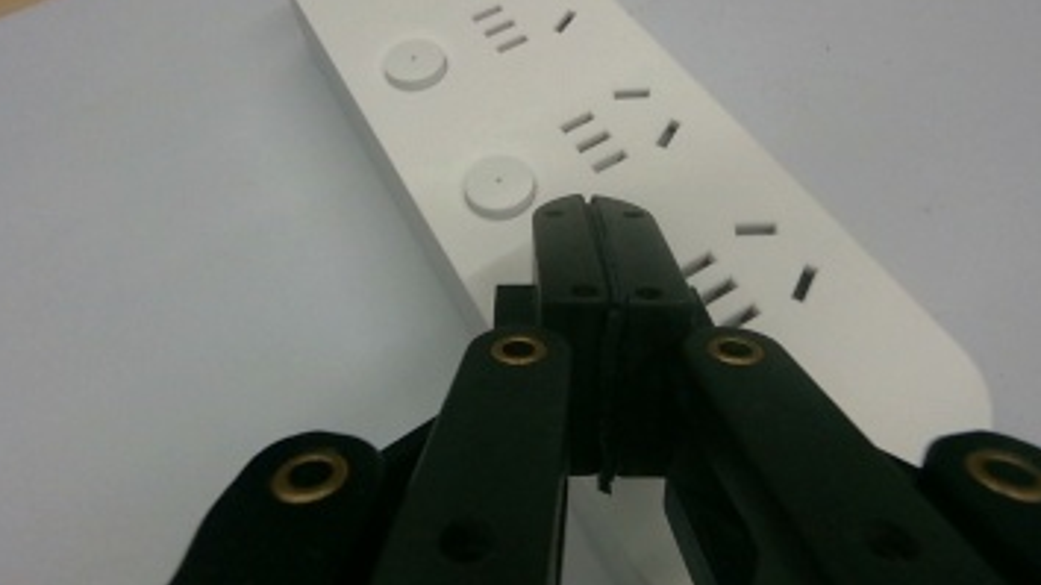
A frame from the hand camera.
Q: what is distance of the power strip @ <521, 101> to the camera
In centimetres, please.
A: 14.6 centimetres
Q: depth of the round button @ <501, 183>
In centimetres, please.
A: 13.4 centimetres
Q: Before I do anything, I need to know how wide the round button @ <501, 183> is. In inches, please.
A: 0.6 inches
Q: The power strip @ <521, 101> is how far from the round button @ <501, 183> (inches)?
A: 1.0 inches
